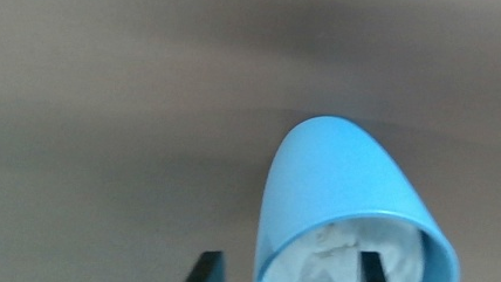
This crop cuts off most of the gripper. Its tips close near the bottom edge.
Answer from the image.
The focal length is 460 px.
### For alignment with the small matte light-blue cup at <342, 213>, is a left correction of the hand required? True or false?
False.

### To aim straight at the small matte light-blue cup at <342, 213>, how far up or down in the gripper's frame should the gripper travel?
Just 2.5 cm up.

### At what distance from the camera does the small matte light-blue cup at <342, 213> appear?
Around 15.6 cm.

